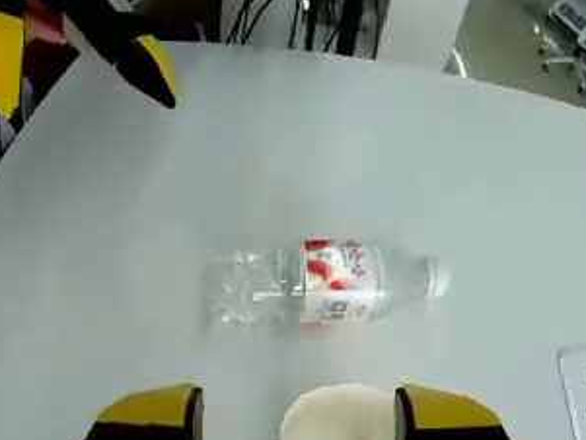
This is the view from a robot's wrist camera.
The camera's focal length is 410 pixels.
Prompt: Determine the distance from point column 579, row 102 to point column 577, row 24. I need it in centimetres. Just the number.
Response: 57.2

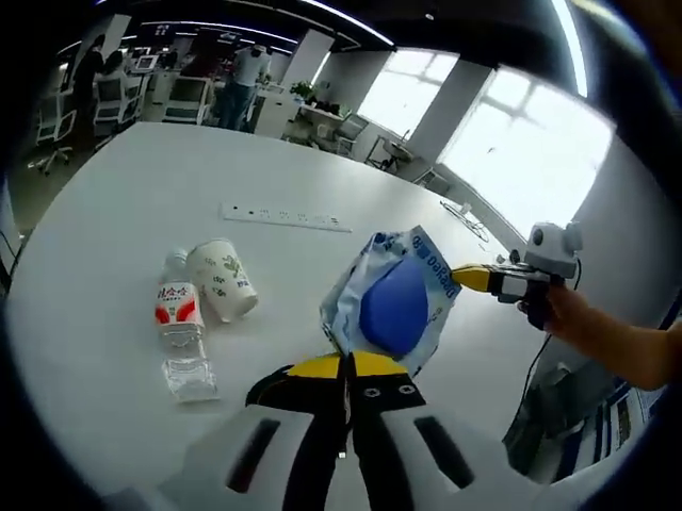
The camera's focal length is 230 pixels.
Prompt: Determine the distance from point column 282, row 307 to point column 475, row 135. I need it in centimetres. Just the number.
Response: 286.7

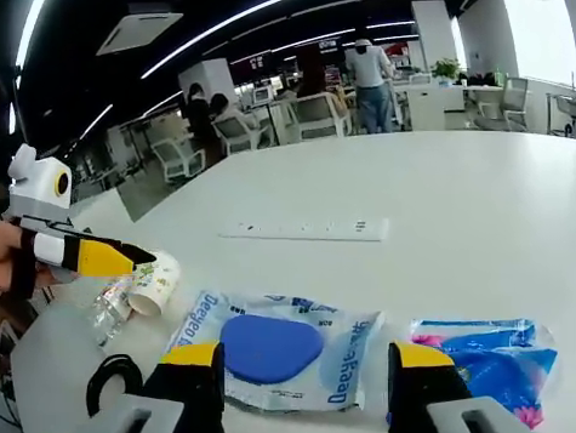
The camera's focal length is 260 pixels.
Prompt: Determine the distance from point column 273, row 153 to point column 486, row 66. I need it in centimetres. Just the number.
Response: 532.7

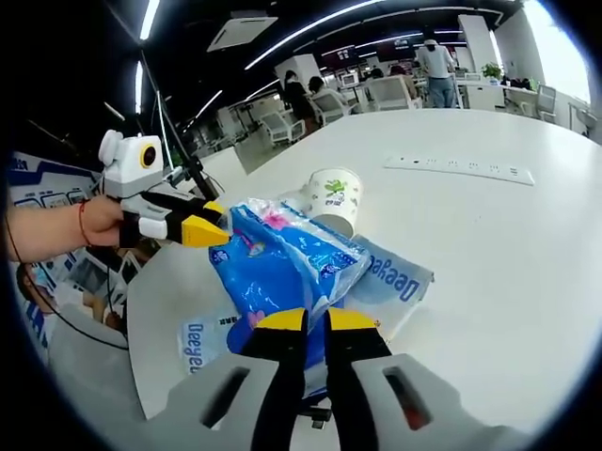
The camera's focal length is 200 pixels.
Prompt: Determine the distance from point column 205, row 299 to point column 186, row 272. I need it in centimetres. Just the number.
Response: 10.5

